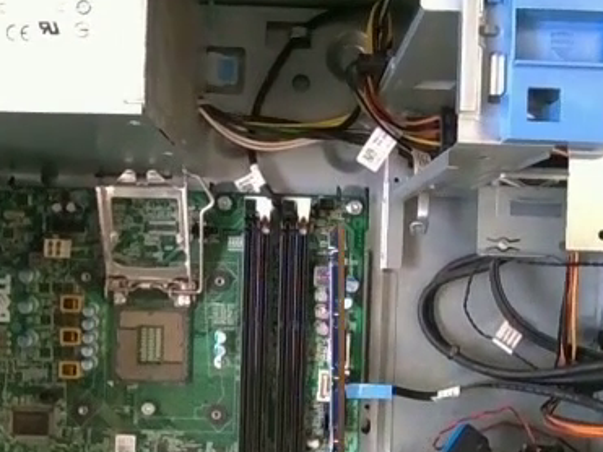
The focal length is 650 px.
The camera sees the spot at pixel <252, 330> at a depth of 35 centimetres.
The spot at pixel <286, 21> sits 38 centimetres from the camera.
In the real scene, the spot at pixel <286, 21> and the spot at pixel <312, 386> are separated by 21 centimetres, point to point.
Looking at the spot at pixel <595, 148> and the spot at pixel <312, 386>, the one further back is the spot at pixel <312, 386>.
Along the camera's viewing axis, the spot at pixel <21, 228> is 35 centimetres out.
